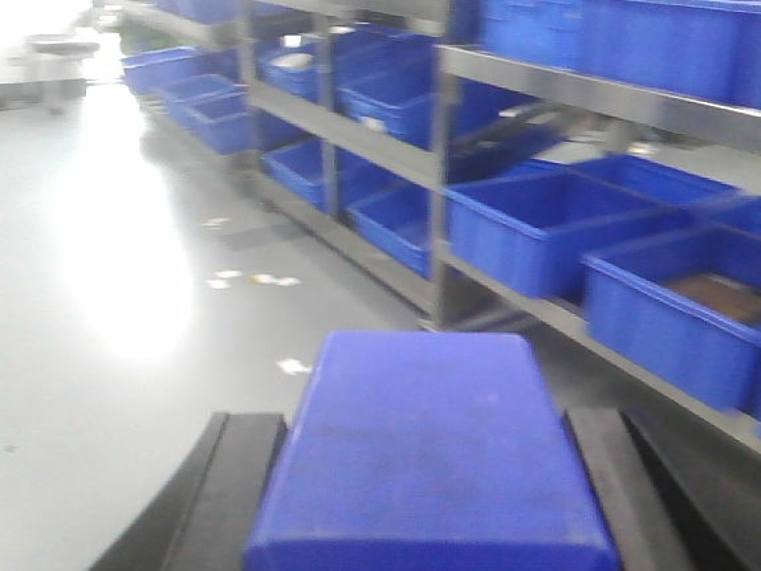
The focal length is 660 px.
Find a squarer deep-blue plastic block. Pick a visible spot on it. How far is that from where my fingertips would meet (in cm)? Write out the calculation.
Where the fingertips would meet: at (425, 442), depth: about 12.0 cm
Squarer deep-blue plastic block: at (424, 484), depth: about 9.6 cm
Forward = object depth - fingertip depth = 9.6 - 12.0 = -2.4 cm
Right of the fingertips: about 0.0 cm
Down from the fingertips: about 0.0 cm
Total distance = sqrt(forward^2 + right^2 + down^2) = sqrt((-2.4)^2 + 0.0^2 + 0.0^2) = 2.4 cm
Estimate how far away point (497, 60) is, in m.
1.375
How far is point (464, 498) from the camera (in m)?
0.094
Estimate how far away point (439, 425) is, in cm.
10.8
